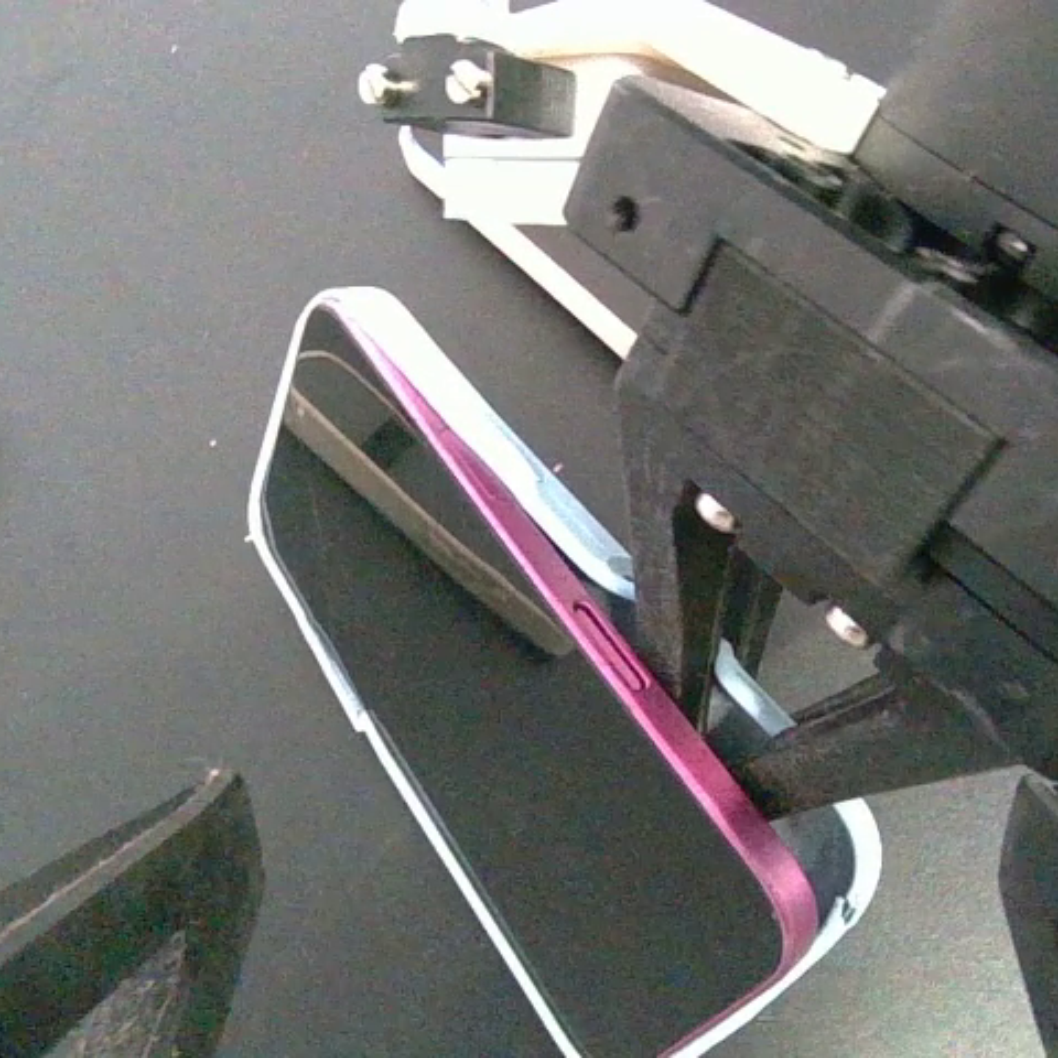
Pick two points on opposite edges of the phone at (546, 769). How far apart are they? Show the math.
Physical size ≈ 13.8 cm
Opposite edges: (279, 399), (726, 1017)
Apparent size = √((726 − 279)² + (1017 − 399)²) = 763 px
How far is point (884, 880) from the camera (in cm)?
17.5
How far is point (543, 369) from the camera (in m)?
0.236
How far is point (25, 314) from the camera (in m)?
0.248
